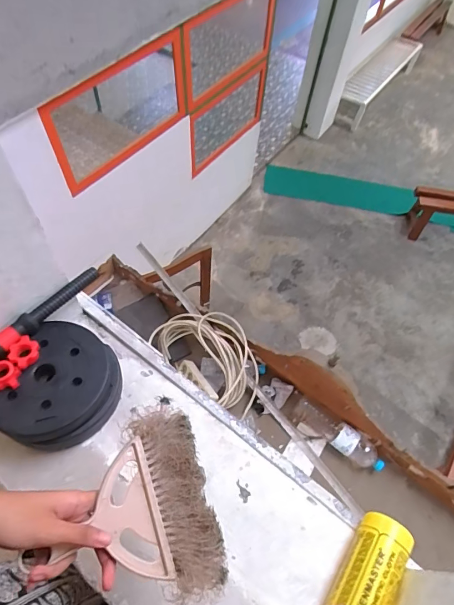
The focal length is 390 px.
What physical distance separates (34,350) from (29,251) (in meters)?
0.15

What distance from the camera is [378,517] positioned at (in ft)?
1.72

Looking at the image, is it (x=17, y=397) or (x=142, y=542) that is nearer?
(x=142, y=542)

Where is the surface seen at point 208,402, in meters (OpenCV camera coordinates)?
(-0.030, 0.164, 0.635)

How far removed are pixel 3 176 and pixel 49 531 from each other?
0.38 metres

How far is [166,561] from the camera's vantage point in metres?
0.35

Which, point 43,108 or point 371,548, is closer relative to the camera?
point 371,548

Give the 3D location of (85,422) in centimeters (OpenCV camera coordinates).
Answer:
(-20.4, 17.2, 55.9)

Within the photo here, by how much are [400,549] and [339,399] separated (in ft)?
2.17

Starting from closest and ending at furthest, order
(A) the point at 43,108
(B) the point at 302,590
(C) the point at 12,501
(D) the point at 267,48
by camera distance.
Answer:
(C) the point at 12,501 < (B) the point at 302,590 < (A) the point at 43,108 < (D) the point at 267,48

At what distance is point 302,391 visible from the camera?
1257 mm

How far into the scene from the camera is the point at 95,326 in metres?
0.70

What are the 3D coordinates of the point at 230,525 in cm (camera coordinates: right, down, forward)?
(0.5, 31.1, 54.1)

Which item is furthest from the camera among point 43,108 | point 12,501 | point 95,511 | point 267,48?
point 267,48

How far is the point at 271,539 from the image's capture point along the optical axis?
1.770 ft

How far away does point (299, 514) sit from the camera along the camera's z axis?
0.56 meters

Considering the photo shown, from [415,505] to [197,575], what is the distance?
3.646 feet

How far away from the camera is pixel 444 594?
0.41m

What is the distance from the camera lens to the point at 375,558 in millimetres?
485

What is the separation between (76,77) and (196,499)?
172.6 centimetres

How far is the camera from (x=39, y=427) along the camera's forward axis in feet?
1.74

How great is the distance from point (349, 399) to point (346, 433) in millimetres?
135

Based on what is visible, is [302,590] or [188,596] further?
[302,590]
